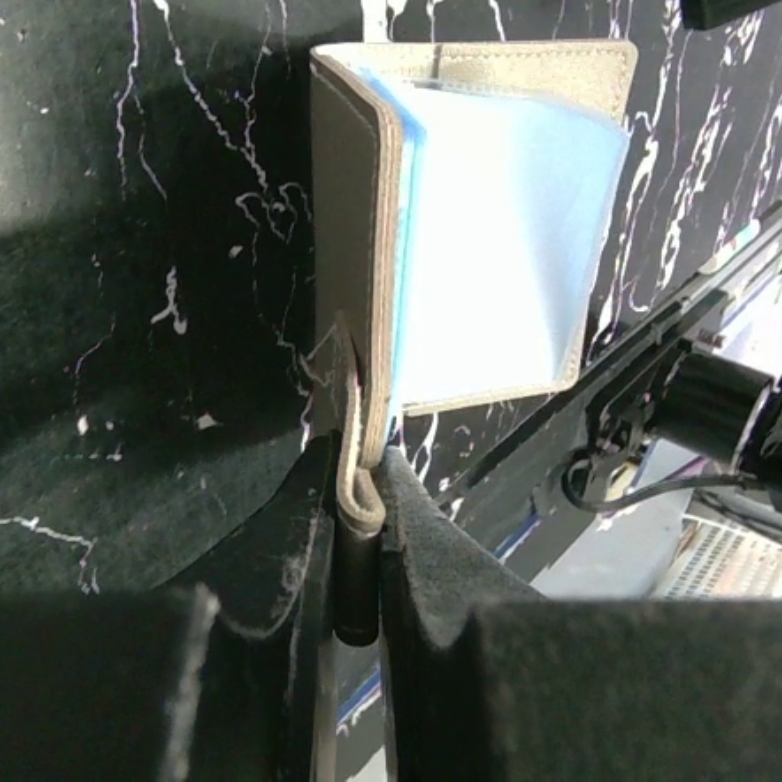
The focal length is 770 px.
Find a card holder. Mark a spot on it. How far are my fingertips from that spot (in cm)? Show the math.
Where the fingertips would meet: at (356, 456), depth ≈ 14.9 cm
Card holder: at (561, 75), depth ≈ 18.7 cm
Ahead = object depth - fingertip depth = 18.7 - 14.9 = 3.8 cm
Right of the fingertips ≈ 5.0 cm
Down from the fingertips ≈ -8.9 cm
Total distance = √(ahead² + right² + down²) = √(3.8² + 5.0² + (-8.9)²) = 10.9 cm
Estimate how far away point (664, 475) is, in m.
0.570
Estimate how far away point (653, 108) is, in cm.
33.1
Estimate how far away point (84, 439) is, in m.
0.161
